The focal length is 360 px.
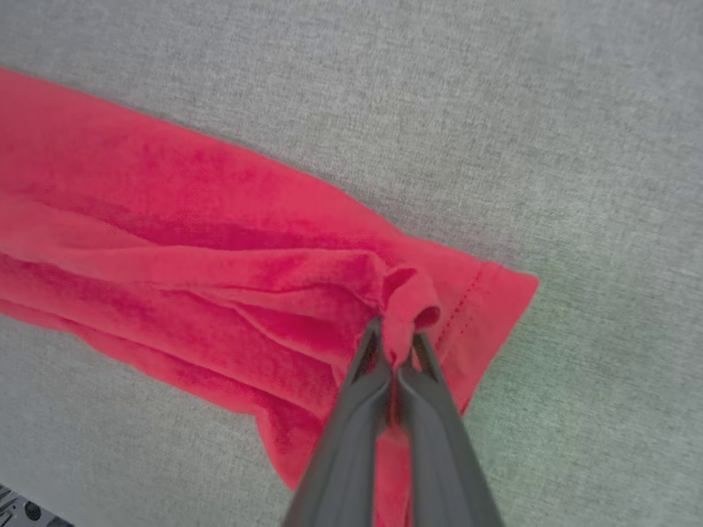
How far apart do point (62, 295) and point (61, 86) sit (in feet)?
0.29

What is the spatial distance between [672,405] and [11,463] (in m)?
0.31

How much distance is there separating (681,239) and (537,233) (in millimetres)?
50

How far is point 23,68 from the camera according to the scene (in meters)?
0.17

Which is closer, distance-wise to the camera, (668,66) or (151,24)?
(668,66)

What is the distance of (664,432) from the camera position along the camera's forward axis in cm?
11.7

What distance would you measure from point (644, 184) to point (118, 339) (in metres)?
0.20

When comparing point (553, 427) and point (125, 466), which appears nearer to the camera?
point (553, 427)

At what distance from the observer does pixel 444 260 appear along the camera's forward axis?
11.5 cm

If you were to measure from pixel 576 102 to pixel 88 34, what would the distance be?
0.669 feet

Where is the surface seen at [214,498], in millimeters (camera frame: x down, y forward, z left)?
(104, 164, 60)

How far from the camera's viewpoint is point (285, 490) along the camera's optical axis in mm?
154

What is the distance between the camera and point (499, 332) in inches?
4.38

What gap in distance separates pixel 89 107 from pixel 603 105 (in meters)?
0.20

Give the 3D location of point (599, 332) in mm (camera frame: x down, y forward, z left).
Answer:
(25, 121, -89)

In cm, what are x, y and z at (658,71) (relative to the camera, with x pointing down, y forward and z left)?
(-7.0, 11.8, -11.1)

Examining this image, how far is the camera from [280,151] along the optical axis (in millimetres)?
143

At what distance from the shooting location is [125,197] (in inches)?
5.74

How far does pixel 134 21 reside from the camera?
0.518 ft

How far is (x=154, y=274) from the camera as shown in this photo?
0.418ft
